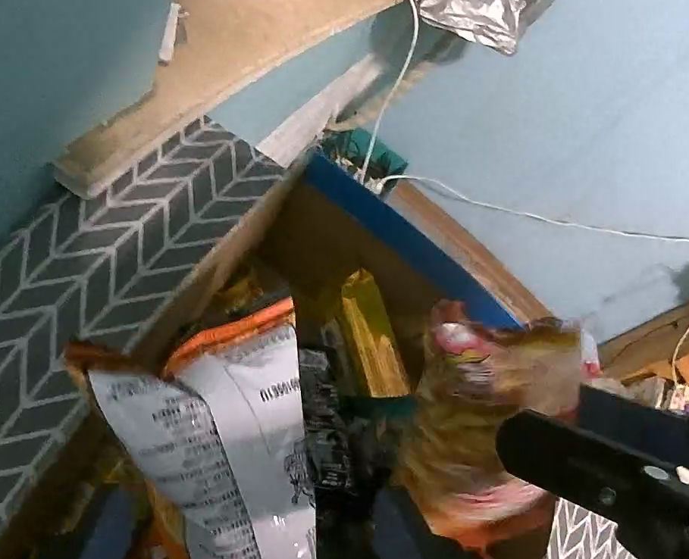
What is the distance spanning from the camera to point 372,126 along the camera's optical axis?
1.422 meters

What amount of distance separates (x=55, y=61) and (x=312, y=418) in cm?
24.6

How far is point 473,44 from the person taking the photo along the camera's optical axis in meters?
1.112

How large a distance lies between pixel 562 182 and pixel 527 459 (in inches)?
52.72

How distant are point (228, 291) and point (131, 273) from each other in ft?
0.241

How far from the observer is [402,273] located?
0.284m

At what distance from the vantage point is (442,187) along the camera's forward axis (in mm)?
1469

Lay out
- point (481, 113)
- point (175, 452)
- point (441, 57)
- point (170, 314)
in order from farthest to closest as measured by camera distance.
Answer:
point (481, 113)
point (441, 57)
point (170, 314)
point (175, 452)

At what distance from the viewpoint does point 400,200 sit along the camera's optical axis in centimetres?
152.6

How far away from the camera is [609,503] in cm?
9.1

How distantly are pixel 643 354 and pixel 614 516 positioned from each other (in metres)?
1.543

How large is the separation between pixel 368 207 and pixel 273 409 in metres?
0.160

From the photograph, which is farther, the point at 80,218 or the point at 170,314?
the point at 80,218

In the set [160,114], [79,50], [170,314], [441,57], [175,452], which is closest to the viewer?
[175,452]

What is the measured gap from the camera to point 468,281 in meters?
0.268

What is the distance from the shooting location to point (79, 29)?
0.672ft

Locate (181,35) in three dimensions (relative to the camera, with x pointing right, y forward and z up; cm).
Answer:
(-13.6, 37.7, 23.6)

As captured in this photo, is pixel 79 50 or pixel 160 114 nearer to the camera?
pixel 79 50

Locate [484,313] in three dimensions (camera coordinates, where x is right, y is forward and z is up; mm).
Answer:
(86, 275, -18)

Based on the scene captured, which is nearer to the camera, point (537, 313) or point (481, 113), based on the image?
point (481, 113)

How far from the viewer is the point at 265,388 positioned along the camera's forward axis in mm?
130

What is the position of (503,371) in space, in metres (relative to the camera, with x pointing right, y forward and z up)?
(0.051, 0.139, -0.027)

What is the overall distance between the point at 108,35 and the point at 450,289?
0.847 feet
